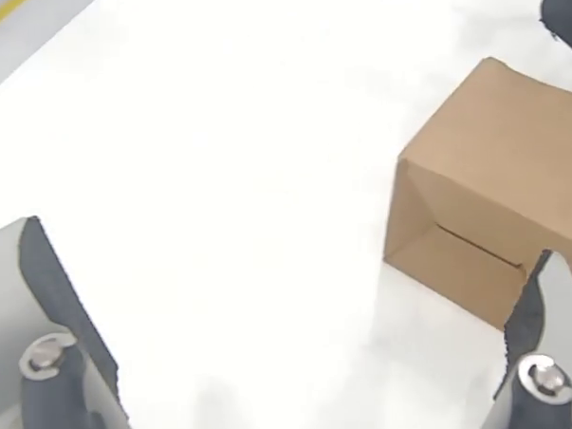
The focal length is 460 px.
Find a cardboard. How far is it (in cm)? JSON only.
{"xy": [521, 169], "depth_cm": 17.5}
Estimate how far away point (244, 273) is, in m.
0.247
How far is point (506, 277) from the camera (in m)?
0.203
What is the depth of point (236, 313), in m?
0.233
